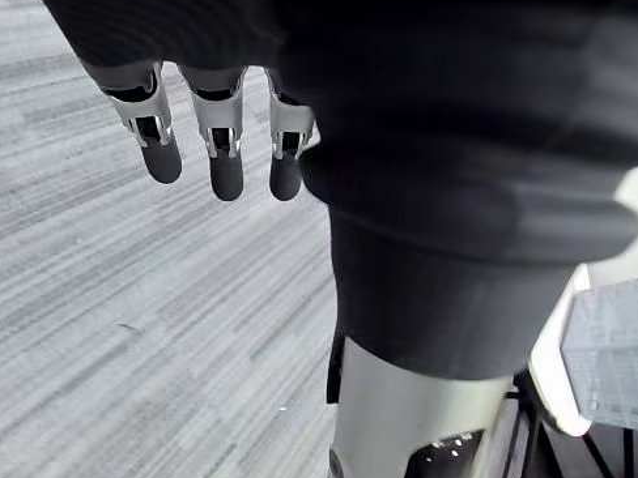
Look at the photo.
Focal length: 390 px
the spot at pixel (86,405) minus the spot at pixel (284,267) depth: -33.5 cm
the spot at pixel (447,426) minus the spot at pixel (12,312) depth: -45.0 cm
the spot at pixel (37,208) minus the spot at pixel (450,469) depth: 49.0 cm
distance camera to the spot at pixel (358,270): 6.3 cm
